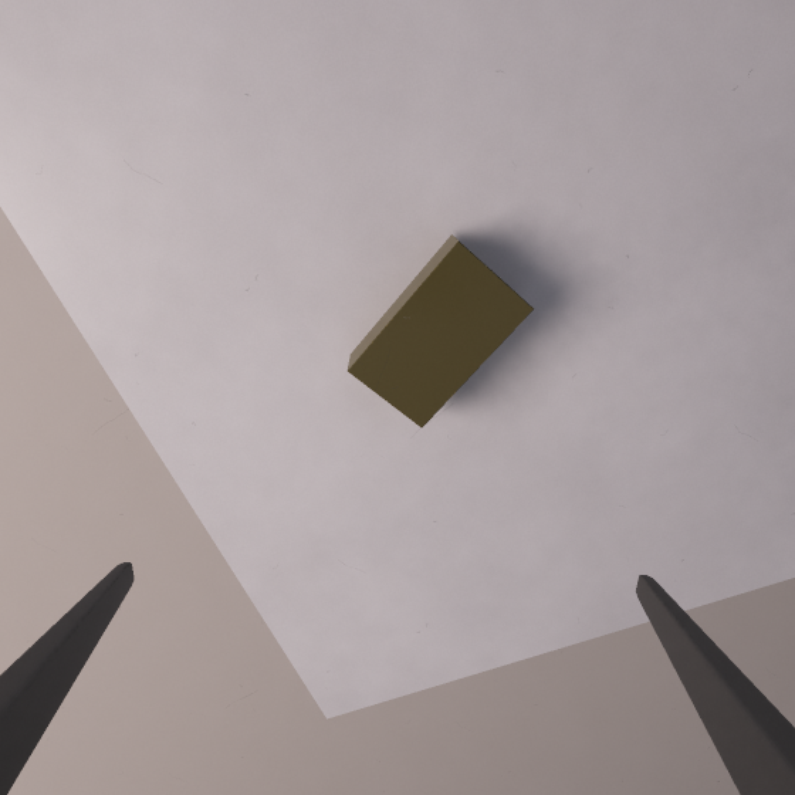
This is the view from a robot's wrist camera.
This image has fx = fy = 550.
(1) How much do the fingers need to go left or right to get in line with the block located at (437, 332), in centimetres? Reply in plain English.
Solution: Laterally, the block located at (437, 332) lies away from the gripper tips by 1.9 cm right.
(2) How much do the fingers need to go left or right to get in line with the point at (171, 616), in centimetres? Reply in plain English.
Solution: Laterally, the point at (171, 616) lies away from the gripper tips by 12.5 cm left.
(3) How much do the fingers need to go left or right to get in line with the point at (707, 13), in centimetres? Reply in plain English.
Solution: Laterally, the point at (707, 13) lies away from the gripper tips by 11.8 cm right.
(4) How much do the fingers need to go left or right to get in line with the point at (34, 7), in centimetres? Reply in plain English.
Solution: Laterally, the point at (34, 7) lies away from the gripper tips by 13.0 cm left.
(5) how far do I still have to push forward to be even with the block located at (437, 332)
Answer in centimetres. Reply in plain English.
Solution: The approach depth from the fingertips to the block located at (437, 332) is about 12.9 cm.
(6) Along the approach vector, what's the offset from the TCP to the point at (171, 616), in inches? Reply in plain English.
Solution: The point at (171, 616) lies ahead of the gripper tips, along the gripper axis, by 6.1 in.
